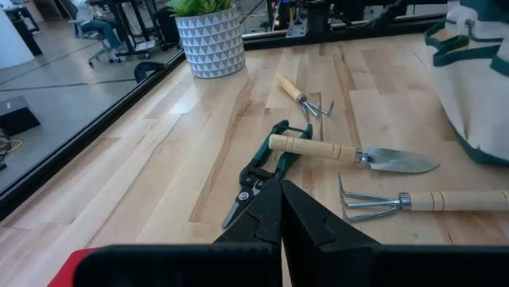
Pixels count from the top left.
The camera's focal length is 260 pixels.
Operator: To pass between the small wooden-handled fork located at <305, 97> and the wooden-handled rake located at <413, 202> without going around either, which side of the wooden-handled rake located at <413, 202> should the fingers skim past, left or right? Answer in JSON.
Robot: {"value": "left"}
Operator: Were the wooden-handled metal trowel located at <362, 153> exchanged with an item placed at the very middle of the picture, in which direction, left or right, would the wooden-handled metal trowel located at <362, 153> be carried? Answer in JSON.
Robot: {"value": "left"}
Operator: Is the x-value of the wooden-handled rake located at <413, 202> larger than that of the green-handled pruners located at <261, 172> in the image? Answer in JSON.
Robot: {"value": "yes"}
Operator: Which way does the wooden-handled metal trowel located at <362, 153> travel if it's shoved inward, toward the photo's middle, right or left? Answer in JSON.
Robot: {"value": "left"}
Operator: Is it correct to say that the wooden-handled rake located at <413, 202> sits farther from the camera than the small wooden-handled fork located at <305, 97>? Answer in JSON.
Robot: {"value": "no"}
